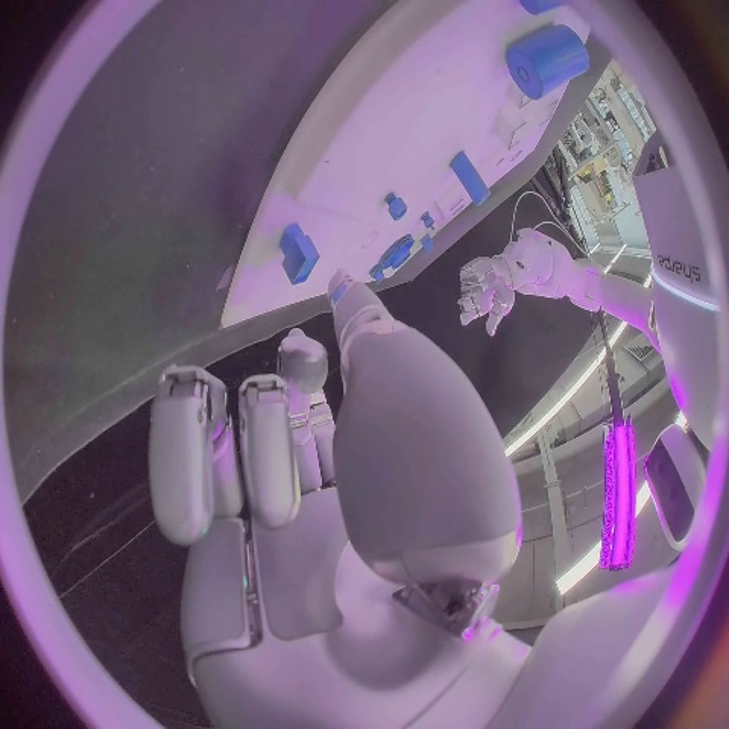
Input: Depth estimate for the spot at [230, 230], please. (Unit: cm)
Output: About 9.0 cm
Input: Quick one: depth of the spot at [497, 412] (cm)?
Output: About 111.2 cm
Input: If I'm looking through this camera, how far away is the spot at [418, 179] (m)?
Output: About 0.130 m
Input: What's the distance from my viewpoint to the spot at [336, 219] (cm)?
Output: About 13.9 cm
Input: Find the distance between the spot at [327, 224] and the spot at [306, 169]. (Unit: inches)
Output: About 2.4 in
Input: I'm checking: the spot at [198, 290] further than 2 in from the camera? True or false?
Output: True
